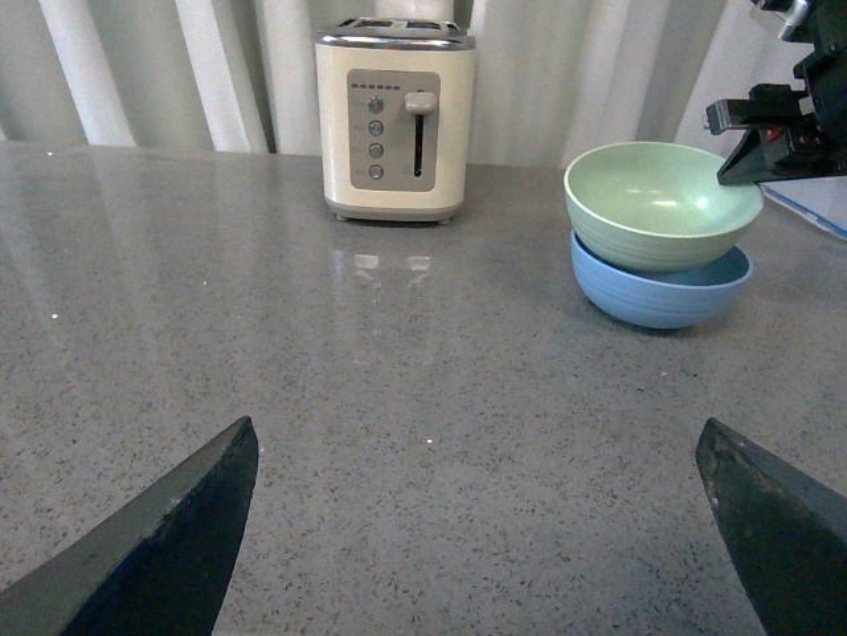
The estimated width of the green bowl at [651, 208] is 137 millimeters.
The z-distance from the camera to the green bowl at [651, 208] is 453 millimeters.
